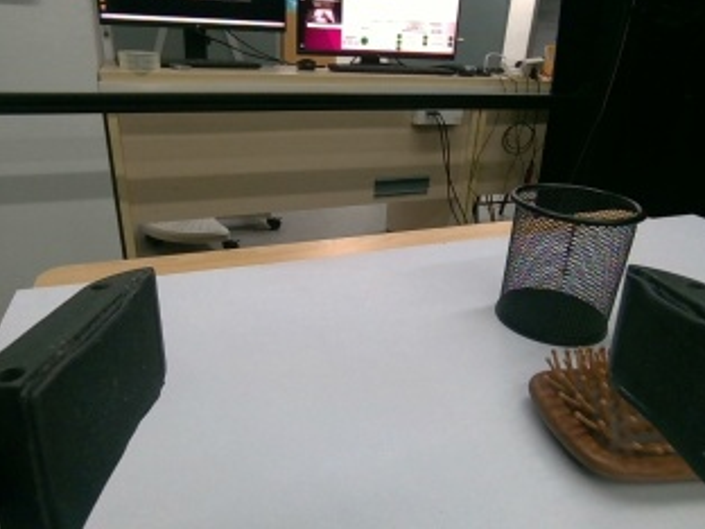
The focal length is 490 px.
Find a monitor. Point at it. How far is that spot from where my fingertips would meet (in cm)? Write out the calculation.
Where the fingertips would meet: at (375, 289), depth ≈ 11.4 cm
Monitor: at (373, 23), depth ≈ 175.0 cm
Forward = object depth − fingertip depth = 175.0 − 11.4 = 163.6 cm
Right of the fingertips ≈ 13.4 cm
Down from the fingertips ≈ -84.4 cm
Total distance = √(forward² + right² + down²) = √(163.6² + 13.4² + (-84.4)²) = 184.6 cm
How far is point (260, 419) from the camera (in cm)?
27.3
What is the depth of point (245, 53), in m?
1.852
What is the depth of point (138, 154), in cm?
136.6
